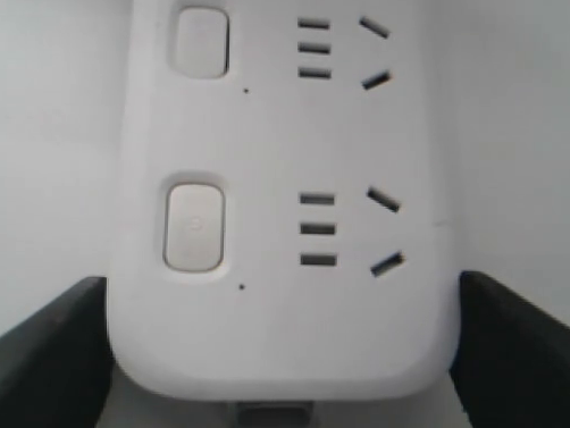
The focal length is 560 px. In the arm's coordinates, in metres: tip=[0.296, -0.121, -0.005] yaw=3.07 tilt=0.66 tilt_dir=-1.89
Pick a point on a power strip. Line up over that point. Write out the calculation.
Power strip: pixel (283, 270)
Going straight down, the gripper lands at: (284, 338)
Gap right in the image ≈ -0.004 m
Gap up in the image ≈ 0.012 m
Image right, in the arm's axes = (cos(yaw), sin(yaw)) = (cos(3.07), sin(3.07)) = (-0.997, 0.072)
Image up, in the arm's axes = (-sin(yaw), cos(yaw)) = (-0.072, -0.997)
Move = gap right × image right + gap up × image up = -0.004 × (-0.997, 0.072) + 0.012 × (-0.072, -0.997) = (0.003, -0.012) m
New position = tip + move = (0.296, -0.121) + (0.003, -0.012) = (0.299, -0.133) m
Length of the move = √(0.003² + (-0.012)²) = 0.012 m
Lined up to begin with (within 0.02 m)? 0.012 < 0.02, so yes
